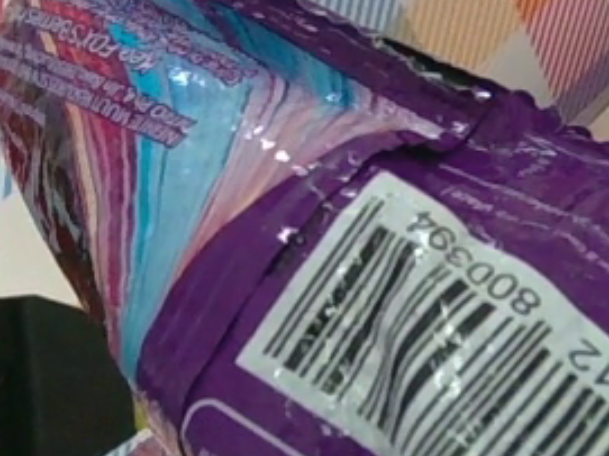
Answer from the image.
From the spot at x=48, y=162 to the purple packet located at x=506, y=353 it is 5cm.
The nearer to the camera, of the spot at x=48, y=162 and the purple packet located at x=506, y=353, is the purple packet located at x=506, y=353.
As the crow flies, the spot at x=7, y=214 to the spot at x=311, y=234 is 51cm.
In this image, the depth of the spot at x=7, y=214 is roughly 54cm.
The spot at x=275, y=97 sits 7cm from the camera.
Seen from the camera, the spot at x=88, y=205 lies at a depth of 8cm.
